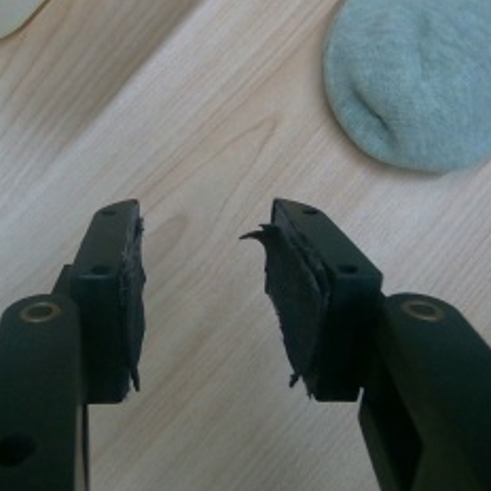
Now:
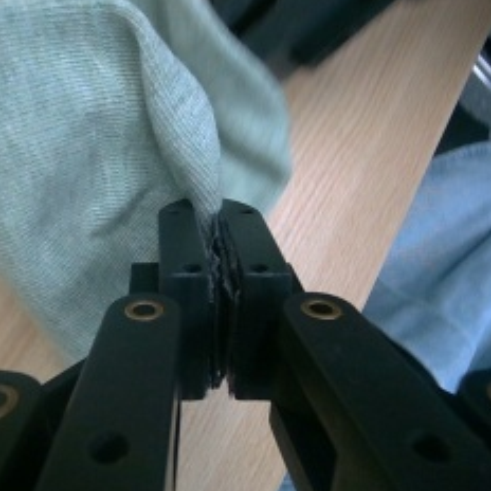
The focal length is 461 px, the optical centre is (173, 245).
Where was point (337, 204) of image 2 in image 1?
out of view
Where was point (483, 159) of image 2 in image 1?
out of view
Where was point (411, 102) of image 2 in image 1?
out of view
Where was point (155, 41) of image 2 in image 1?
out of view
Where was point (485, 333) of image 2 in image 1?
out of view
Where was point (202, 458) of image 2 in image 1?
out of view
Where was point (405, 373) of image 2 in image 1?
on the gripper
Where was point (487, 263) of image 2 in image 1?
out of view
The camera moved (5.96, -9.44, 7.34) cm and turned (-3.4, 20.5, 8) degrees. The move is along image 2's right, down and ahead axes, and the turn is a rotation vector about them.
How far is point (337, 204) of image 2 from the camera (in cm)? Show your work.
Same point in image 1: out of view, so can't triangulate
Depth by eye ~ 14.4 cm
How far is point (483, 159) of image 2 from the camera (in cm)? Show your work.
Same point in image 1: out of view, so can't triangulate
Depth by eye ~ 26.0 cm
